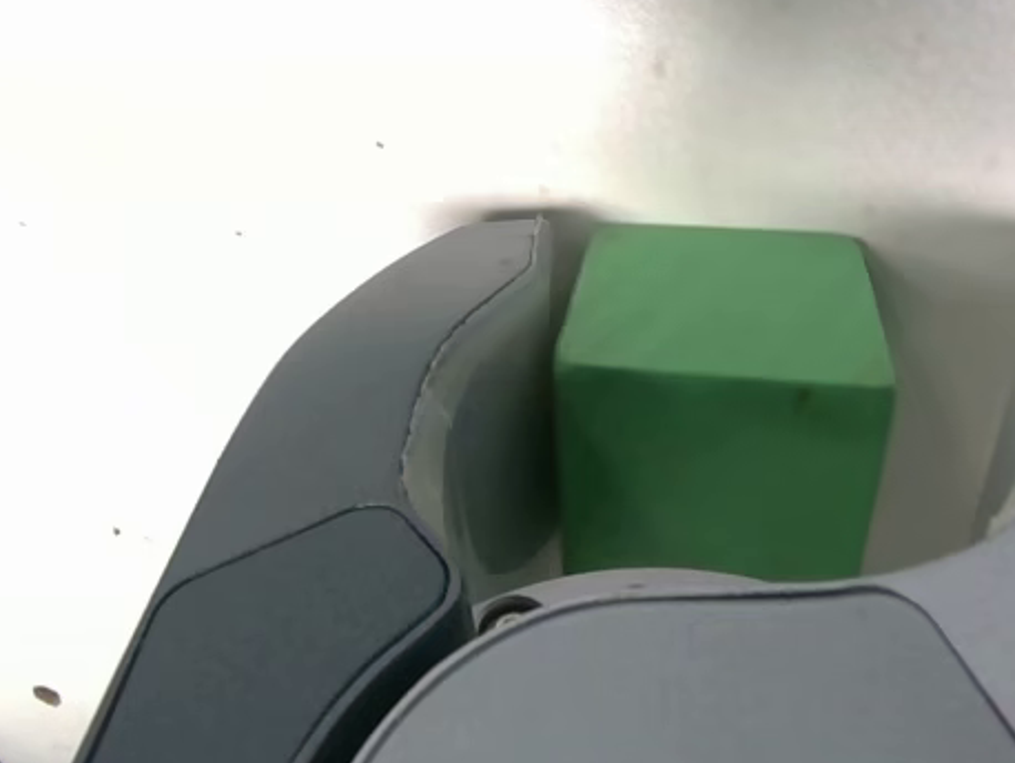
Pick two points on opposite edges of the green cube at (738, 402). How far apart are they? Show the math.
Physical size ≈ 4.0 cm
Opposite edges: (556, 397), (892, 408)
Size in the image = √((892 - 556)² + (408 - 397)²) = 336 px
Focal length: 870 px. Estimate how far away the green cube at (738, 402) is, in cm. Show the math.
Depth = focal length · physical size / size in the image = 870 · 4.0 / 336 = 10.4 cm
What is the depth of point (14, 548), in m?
0.21
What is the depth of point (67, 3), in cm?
13.6
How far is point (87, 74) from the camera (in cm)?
14.2
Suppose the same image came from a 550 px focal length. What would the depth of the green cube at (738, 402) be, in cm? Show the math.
Depth = focal length · physical size / size in the image = 550 · 4.0 / 336 = 6.5 cm
